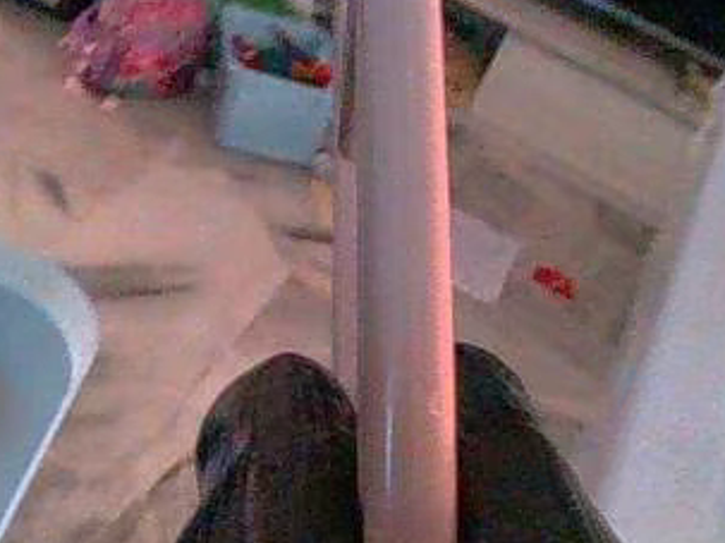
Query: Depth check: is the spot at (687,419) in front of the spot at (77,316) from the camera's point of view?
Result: yep
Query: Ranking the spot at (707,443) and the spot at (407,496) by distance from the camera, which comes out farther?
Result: the spot at (707,443)
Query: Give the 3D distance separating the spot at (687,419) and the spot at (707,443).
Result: ~1.0 cm
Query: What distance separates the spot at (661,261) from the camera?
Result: ~41.6 cm
